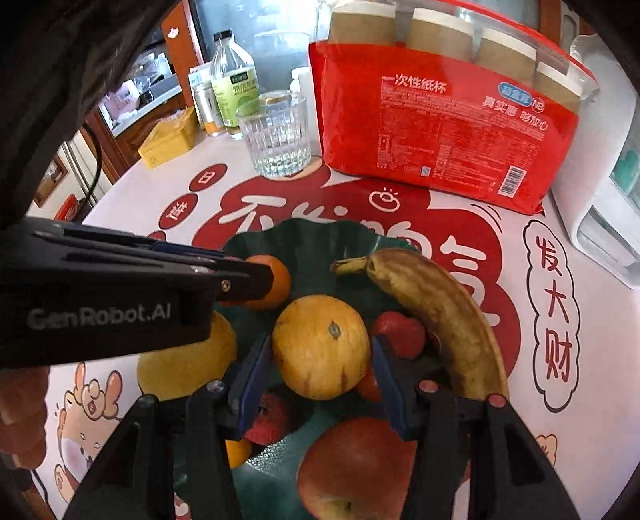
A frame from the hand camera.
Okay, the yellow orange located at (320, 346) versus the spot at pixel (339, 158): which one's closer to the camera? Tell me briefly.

I'd say the yellow orange located at (320, 346).

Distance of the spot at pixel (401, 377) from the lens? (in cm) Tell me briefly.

About 8.2 cm.

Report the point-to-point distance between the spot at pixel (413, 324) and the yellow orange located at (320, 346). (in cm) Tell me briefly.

The distance is about 5.9 cm.

